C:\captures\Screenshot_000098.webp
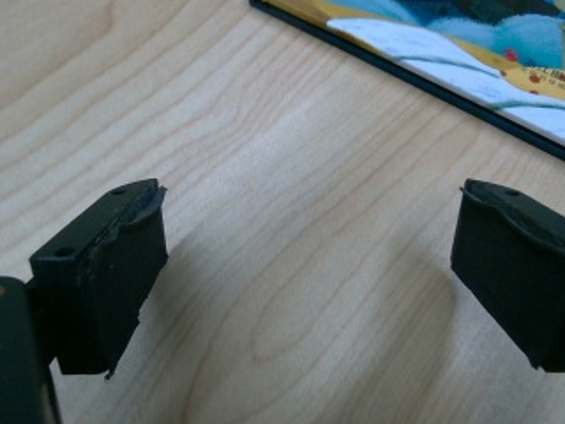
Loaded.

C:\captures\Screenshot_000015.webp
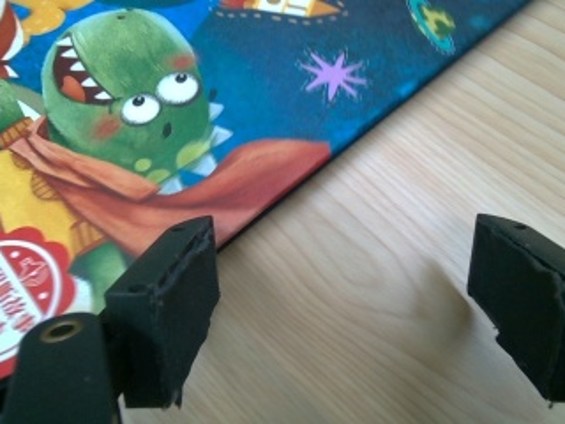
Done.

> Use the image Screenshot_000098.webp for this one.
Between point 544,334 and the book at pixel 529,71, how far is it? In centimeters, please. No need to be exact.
11
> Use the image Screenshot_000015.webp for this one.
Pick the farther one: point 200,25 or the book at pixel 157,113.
point 200,25
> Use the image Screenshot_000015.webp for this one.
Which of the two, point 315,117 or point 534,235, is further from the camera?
point 315,117
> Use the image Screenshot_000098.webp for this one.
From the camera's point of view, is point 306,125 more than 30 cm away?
no
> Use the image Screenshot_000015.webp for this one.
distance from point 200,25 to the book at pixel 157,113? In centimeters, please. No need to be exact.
4
